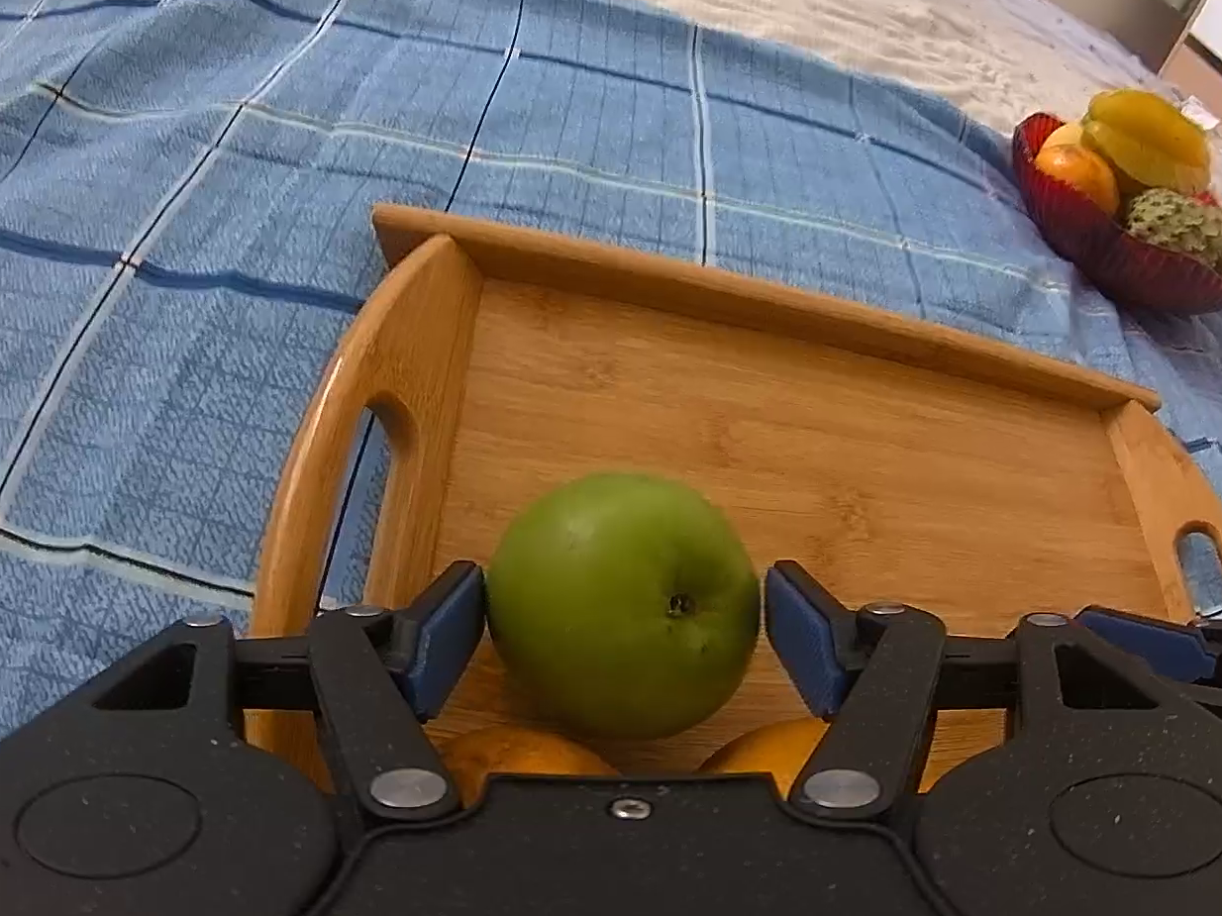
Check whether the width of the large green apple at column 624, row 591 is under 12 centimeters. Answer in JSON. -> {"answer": true}
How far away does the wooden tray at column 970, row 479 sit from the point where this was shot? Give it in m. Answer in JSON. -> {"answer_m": 0.26}
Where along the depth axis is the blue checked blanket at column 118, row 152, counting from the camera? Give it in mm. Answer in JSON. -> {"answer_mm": 244}
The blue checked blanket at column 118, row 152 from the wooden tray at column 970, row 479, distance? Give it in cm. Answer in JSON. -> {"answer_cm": 37}
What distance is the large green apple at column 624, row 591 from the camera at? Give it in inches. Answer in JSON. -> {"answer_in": 5}
